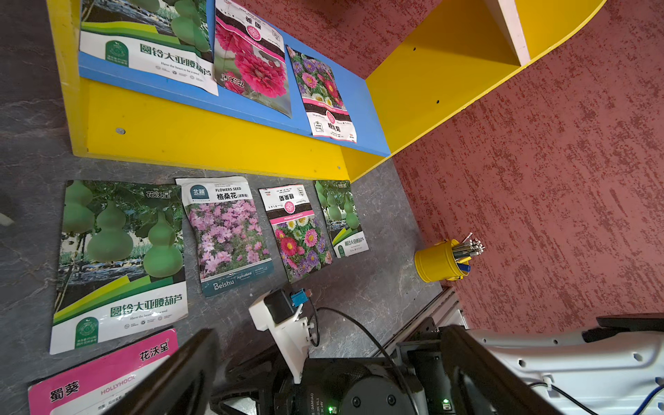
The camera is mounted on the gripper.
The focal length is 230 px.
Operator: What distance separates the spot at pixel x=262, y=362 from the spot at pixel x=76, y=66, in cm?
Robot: 33.1 centimeters
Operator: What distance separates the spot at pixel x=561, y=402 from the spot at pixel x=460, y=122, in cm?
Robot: 71.5 centimeters
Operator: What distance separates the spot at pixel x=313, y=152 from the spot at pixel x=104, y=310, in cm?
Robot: 43.5 centimeters
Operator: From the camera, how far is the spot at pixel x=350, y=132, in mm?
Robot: 441 millimeters
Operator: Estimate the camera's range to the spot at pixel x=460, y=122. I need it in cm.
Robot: 75.0 centimeters
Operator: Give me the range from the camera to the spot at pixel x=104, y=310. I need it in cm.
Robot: 25.0 centimeters
